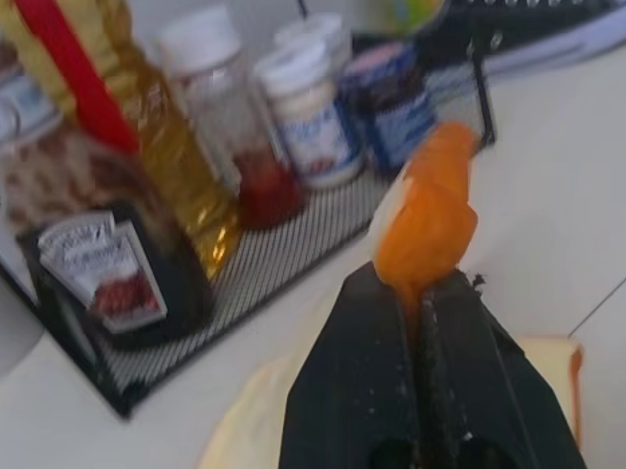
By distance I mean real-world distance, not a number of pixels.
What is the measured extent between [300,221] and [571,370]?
22.8 centimetres

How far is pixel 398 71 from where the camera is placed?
1.138 feet

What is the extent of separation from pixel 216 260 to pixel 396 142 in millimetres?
146

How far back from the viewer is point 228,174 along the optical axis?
37.1 centimetres

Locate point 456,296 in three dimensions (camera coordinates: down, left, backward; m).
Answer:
(0.009, -0.020, -0.074)

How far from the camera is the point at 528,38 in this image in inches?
17.39

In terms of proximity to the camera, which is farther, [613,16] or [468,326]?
[613,16]

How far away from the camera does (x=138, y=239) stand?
29.0 centimetres

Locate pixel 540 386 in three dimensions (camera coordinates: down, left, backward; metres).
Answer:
(0.019, -0.028, -0.063)

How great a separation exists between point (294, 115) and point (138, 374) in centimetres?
19.4

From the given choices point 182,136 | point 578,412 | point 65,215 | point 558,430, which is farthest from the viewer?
point 182,136

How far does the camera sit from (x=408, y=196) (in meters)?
0.080

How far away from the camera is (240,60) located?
0.346m

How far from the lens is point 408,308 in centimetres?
7.8

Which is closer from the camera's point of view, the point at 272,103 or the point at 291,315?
the point at 291,315

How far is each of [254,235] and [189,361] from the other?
11.4cm

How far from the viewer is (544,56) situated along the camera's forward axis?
0.446 metres

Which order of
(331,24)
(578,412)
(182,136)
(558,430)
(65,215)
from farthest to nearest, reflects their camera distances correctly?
(331,24), (182,136), (65,215), (578,412), (558,430)

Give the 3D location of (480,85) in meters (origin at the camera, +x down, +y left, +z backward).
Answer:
(-0.102, -0.114, -0.351)

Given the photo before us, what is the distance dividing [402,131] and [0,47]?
0.233 meters

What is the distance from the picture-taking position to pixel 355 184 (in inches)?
15.66

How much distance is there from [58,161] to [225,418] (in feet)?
0.493
